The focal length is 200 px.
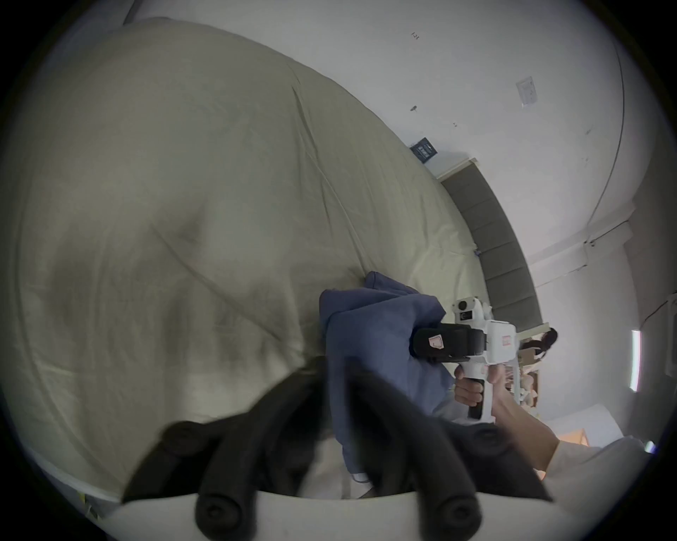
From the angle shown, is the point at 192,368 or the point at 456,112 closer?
the point at 192,368

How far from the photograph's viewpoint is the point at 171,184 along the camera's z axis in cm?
11.6

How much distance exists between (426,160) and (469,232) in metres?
0.597

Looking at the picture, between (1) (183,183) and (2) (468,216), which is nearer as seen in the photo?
(1) (183,183)

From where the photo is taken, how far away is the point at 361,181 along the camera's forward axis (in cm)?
32.5

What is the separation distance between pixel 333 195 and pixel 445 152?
4.385 feet

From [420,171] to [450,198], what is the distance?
480 mm

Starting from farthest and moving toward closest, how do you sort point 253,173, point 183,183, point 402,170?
1. point 402,170
2. point 253,173
3. point 183,183

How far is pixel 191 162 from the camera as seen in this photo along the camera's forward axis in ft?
0.433

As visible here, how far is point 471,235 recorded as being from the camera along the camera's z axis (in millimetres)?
1007

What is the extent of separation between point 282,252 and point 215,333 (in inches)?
3.49

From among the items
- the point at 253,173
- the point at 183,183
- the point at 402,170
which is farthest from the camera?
the point at 402,170

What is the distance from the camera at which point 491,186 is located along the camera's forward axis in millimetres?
1387

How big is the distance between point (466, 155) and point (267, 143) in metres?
1.517

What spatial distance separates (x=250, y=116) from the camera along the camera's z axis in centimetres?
19.8

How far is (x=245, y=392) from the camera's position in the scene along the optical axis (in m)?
0.114

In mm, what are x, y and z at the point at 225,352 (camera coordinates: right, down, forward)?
(-77, 55, 115)

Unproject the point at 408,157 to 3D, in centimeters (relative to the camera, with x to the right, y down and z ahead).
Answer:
(31.2, -50.5, 76.4)

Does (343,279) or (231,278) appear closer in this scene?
(231,278)

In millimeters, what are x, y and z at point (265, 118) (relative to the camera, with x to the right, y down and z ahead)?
(-103, -215, 216)

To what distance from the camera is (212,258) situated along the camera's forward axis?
0.129m

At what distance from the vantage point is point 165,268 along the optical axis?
0.335 ft

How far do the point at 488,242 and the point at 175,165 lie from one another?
1304 millimetres
